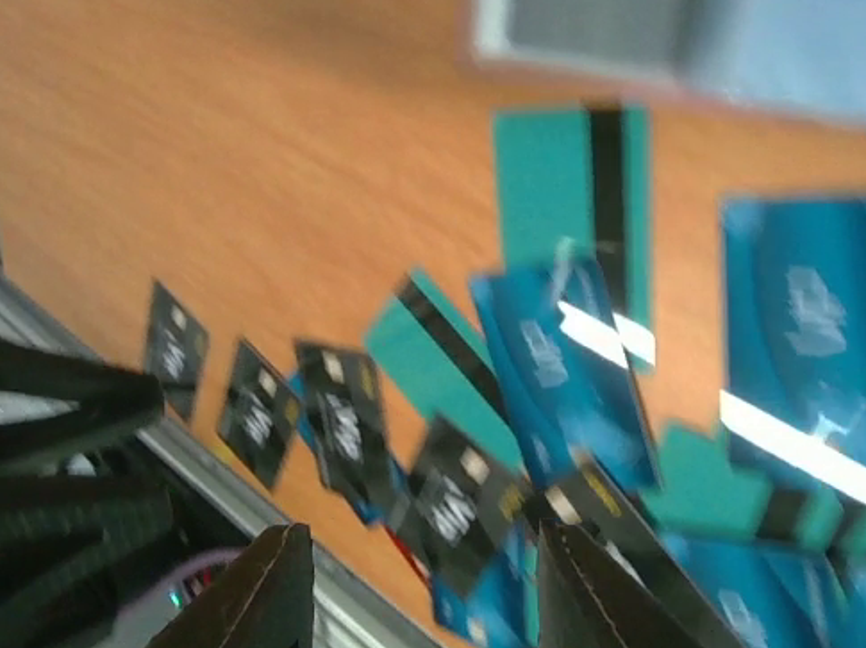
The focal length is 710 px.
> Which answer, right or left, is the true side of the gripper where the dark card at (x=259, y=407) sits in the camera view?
left
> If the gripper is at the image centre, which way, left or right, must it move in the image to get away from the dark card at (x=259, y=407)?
right
